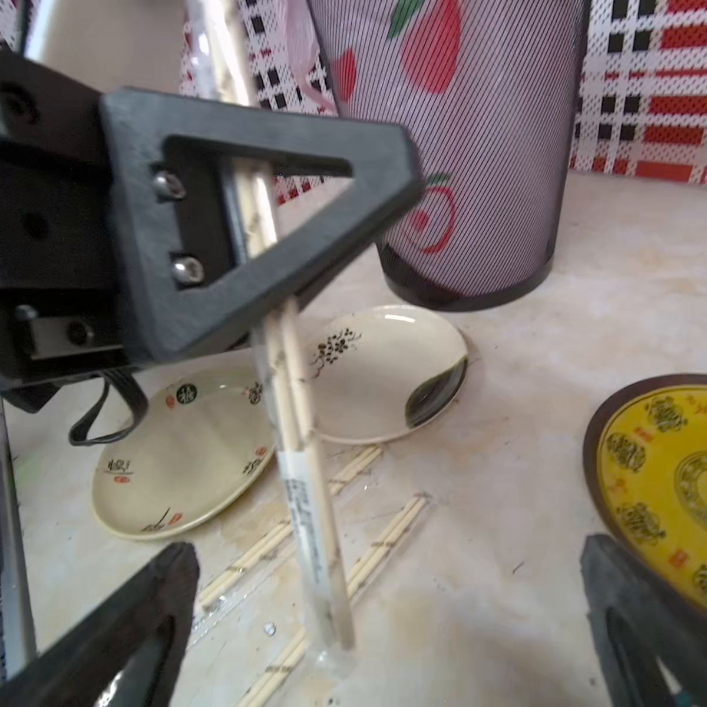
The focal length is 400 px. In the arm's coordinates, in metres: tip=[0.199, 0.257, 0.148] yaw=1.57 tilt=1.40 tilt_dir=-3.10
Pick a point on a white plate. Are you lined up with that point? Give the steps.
White plate: pixel (386, 354)
Spot straight below the gripper: below the image
Offset right in the image ≈ -0.023 m
Offset up in the image ≈ 0.240 m
Image right, in the arm's axes = (cos(yaw), sin(yaw)) = (cos(1.57), sin(1.57)) = (0.001, 1.000)
Image up, in the arm's axes = (-sin(yaw), cos(yaw)) = (-1.000, 0.001)
Move = offset right × image right + offset up × image up = -0.023 × (0.001, 1.000) + 0.240 × (-1.000, 0.001) = (-0.240, -0.023) m
New position = tip + move = (0.199, 0.257) + (-0.240, -0.023) = (-0.041, 0.234) m
Distance to move = √((-0.240)² + (-0.023)²) = 0.241 m
Lined up (within 0.02 m)? 0.241 ≥ 0.02, so no
